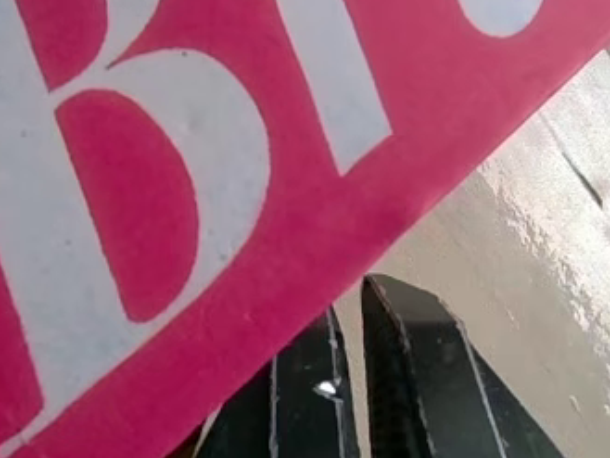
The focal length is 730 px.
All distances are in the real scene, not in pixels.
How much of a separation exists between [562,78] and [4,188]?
0.058 m

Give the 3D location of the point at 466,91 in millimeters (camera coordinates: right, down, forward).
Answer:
(17, -15, 79)

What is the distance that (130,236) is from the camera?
6.6 centimetres

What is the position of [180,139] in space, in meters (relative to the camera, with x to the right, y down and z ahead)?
(-0.012, -0.008, 0.068)

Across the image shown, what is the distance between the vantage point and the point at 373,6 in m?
0.077

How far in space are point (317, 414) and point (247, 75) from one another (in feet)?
0.106

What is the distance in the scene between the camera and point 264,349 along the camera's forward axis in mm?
69

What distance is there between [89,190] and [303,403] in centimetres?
2.7

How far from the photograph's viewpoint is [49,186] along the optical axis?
6.4cm

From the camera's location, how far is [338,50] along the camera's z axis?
0.075 m

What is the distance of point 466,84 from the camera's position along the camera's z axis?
0.258 feet

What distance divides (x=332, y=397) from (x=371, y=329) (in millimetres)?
15

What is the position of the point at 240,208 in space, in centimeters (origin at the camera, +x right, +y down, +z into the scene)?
(-0.6, -0.2, 6.9)

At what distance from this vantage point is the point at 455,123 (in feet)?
0.257

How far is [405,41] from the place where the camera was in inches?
3.04

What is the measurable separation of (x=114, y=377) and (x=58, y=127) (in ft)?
0.076

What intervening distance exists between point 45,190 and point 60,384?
0.056 feet

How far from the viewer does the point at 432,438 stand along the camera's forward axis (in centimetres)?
6.5
